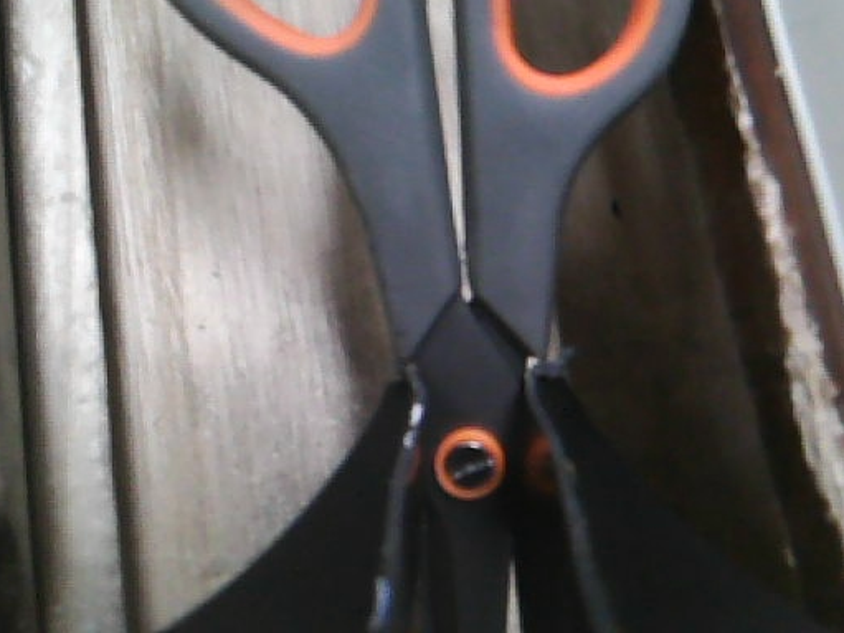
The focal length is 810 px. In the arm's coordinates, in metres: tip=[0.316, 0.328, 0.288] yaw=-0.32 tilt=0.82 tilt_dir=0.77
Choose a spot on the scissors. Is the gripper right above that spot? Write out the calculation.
Scissors: pixel (478, 476)
Spot straight below the gripper: (355, 463)
Offset right in the image ≈ -0.006 m (measured in the arm's xy plane; from this camera angle, the point appears right of the landing spot)
Offset up in the image ≈ -0.005 m
Image right, in the arm's axes = (cos(yaw), sin(yaw)) = (cos(-0.32), sin(-0.32)) = (0.949, -0.315)
Image up, in the arm's axes = (-sin(yaw), cos(yaw)) = (0.315, 0.949)
Move = offset right × image right + offset up × image up = -0.006 × (0.949, -0.315) + (-0.005) × (0.315, 0.949) = (-0.007, -0.003) m
Goal = tip + move = (0.316, 0.328) + (-0.007, -0.003) = (0.309, 0.325) m
Length of the move = √((-0.007)² + (-0.003)²) = 0.008 m
Lined up (within 0.02 m)? 0.008 < 0.02, so yes
